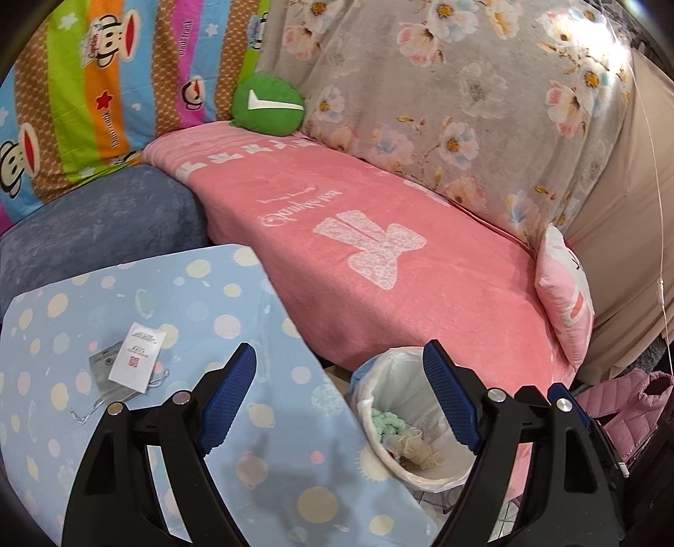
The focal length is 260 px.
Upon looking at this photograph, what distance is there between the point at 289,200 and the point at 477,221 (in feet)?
2.361

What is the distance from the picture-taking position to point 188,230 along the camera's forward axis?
0.703 metres

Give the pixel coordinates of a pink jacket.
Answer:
(624,404)

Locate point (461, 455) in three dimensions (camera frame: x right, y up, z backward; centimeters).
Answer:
(22.3, -32.8, -34.2)

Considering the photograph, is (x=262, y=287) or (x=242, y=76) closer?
(x=262, y=287)

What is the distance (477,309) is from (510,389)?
19.9 centimetres

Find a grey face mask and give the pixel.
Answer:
(105, 373)

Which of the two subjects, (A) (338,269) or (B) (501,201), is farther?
(B) (501,201)

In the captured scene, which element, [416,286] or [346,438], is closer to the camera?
[346,438]

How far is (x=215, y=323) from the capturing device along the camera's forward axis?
1.263 ft

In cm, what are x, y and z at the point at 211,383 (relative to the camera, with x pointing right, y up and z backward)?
(-4.7, -4.1, -8.2)

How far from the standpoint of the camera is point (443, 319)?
478mm

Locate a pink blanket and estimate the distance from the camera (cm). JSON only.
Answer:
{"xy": [379, 274], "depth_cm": 52.1}

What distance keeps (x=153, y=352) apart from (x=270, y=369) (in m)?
0.184

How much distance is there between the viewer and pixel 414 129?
2.804 ft

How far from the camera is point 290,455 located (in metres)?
0.271

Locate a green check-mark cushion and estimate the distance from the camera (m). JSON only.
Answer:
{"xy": [268, 105], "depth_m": 0.971}

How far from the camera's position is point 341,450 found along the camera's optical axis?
11.52 inches

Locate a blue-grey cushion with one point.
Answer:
(105, 227)

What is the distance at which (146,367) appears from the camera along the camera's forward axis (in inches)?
10.86

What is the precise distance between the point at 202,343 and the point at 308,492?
265mm

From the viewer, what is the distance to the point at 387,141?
0.952m

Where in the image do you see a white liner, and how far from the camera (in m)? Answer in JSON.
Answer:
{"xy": [405, 375], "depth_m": 0.456}
